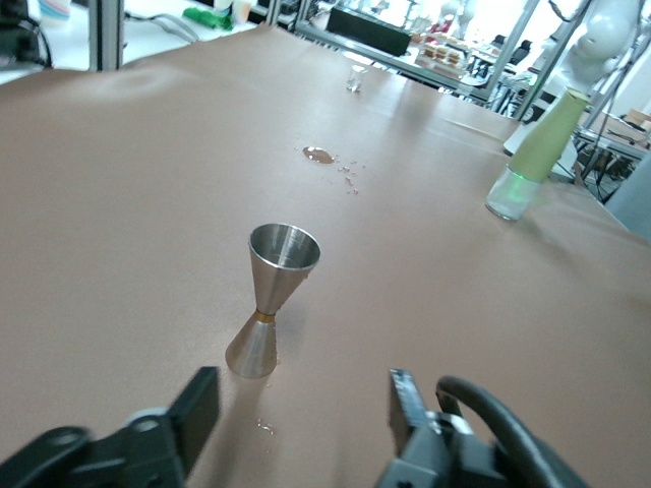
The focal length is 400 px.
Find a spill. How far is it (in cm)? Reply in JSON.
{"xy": [312, 153], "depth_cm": 70.6}
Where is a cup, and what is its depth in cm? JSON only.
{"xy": [353, 85], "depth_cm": 122.5}
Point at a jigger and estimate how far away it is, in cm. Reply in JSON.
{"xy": [286, 253], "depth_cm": 27.1}
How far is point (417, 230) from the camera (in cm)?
59.5
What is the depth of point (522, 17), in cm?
204.8
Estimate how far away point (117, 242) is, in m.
0.38
